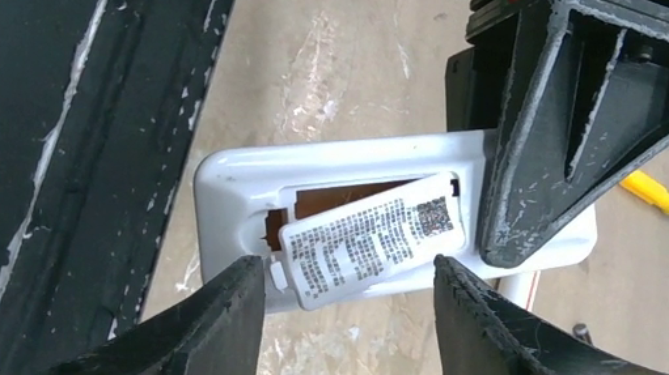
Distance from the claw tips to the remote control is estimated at 4.1 cm.
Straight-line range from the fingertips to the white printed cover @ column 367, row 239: 1.6 cm.
